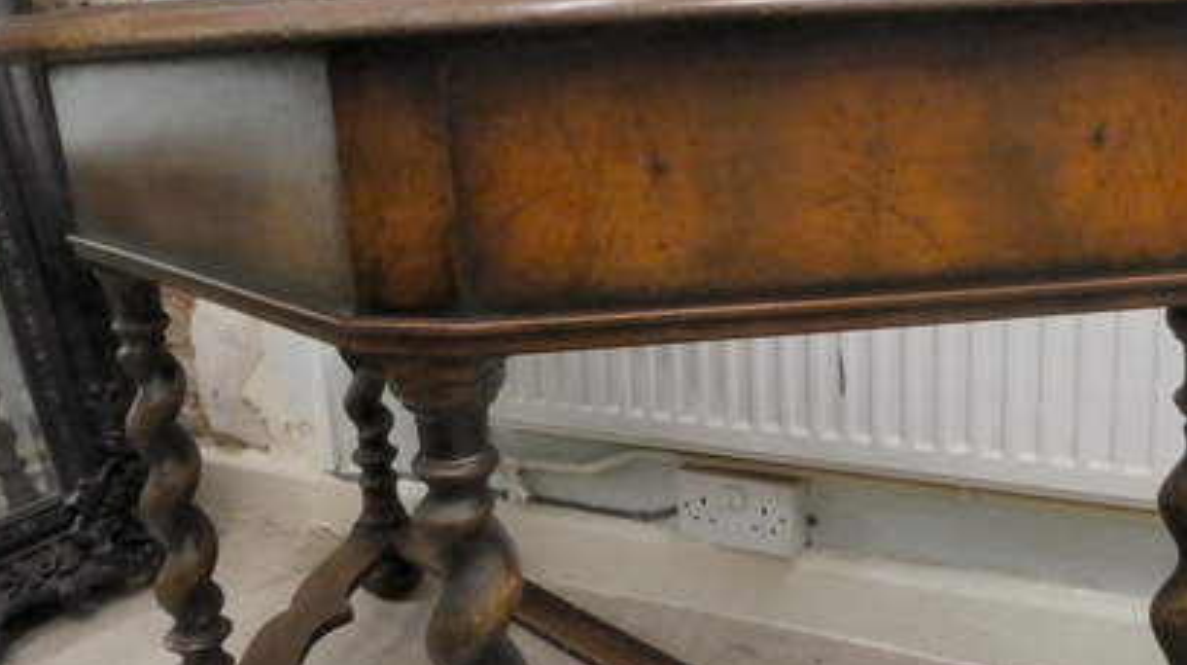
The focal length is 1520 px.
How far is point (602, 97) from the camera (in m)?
0.927
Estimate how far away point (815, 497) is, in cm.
165.5
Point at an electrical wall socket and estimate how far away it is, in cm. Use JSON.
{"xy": [742, 511], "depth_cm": 166.3}
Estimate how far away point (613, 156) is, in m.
0.934
